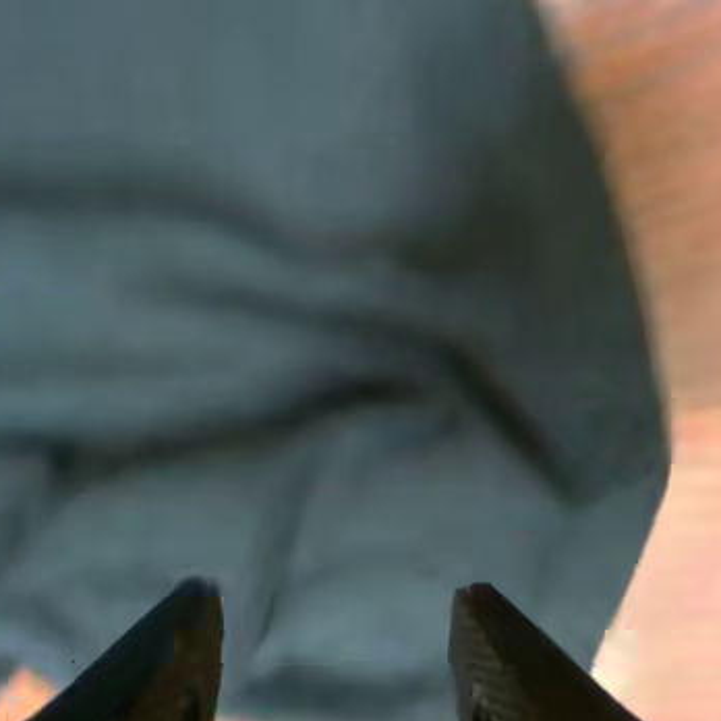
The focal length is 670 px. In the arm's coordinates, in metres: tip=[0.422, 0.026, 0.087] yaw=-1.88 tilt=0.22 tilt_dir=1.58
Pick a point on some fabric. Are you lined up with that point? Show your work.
Fabric: at (156, 311)
Spot straight below the gripper: (412, 336)
Offset right in the picture ≈ -0.072 m
Offset up in the picture ≈ 0.000 m
Picture right, in the arm's axes = (cos(yaw), sin(yaw)) = (cos(-1.88), sin(-1.88)) = (-0.304, -0.953)
Picture up, in the arm's axes = (-sin(yaw), cos(yaw)) = (0.953, -0.304)
Move = offset right × picture right + offset up × picture up = -0.072 × (-0.304, -0.953) + 0.000 × (0.953, -0.304) = (0.022, 0.069) m
New position = tip + move = (0.422, 0.026) + (0.022, 0.069) = (0.444, 0.095) m
Length of the move = √(0.022² + 0.069²) = 0.072 m
Lined up (within 0.02 m)? 0.072 ≥ 0.02, so no
